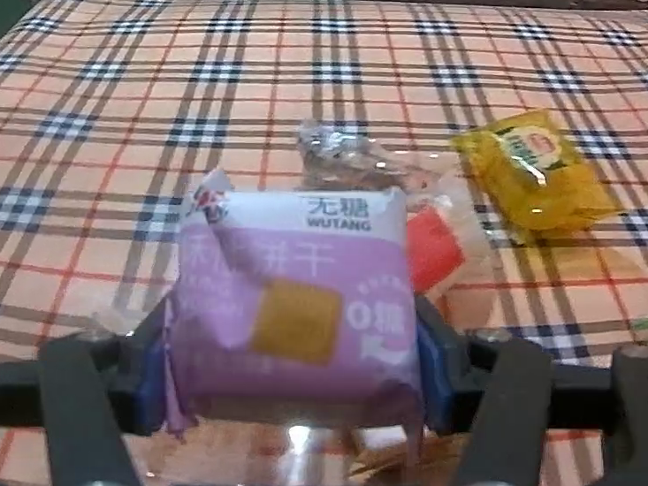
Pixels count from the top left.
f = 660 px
the spot where the purple biscuit packet near 298,299 is: what camera-relative move (left/right, up/down, forward/back) gets the yellow snack pack near 537,175 there? (in cm) Positive means right and down and forward.
Answer: (-13.0, 1.4, -22.8)
In terms of width, is the purple biscuit packet near 298,299 smaller than 7 centimeters? (Y/N)
Answer: Y.
